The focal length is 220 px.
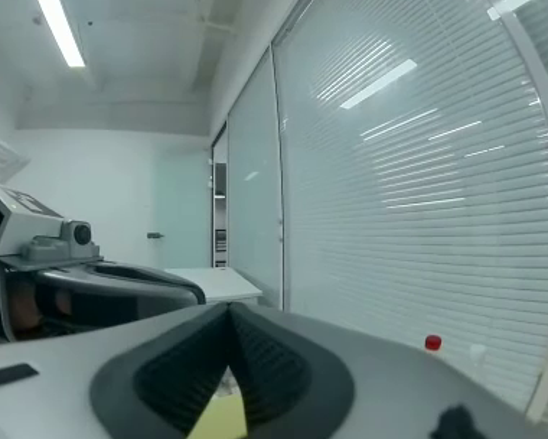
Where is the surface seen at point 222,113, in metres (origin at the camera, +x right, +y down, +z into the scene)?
(-0.574, -1.253, 2.327)

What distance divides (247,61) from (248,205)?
126.7cm

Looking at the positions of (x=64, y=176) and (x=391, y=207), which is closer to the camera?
(x=391, y=207)

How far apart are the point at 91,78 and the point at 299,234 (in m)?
3.423

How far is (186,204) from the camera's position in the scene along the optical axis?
2882mm

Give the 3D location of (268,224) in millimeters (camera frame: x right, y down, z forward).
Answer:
(-30, 32, 1369)

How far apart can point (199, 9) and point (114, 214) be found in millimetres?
2745

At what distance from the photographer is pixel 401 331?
617 mm

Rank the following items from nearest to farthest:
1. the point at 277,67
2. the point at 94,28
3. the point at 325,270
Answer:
the point at 325,270
the point at 277,67
the point at 94,28

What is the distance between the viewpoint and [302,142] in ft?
3.517

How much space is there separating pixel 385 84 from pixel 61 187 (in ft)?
11.484

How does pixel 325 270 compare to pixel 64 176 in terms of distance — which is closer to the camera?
pixel 325 270

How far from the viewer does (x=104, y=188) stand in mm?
2336

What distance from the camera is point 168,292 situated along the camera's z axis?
0.379 feet

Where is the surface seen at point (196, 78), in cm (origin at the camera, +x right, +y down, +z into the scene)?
(-114.8, -222.3, 285.3)

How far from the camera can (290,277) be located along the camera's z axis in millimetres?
1194

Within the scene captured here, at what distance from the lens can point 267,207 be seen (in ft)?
4.561

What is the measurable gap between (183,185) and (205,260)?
3.695ft

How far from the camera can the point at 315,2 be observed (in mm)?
825

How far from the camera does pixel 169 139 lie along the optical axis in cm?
278.8

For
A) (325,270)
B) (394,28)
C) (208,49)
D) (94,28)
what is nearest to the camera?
(394,28)

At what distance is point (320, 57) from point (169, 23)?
2196mm

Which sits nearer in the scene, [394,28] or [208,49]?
[394,28]
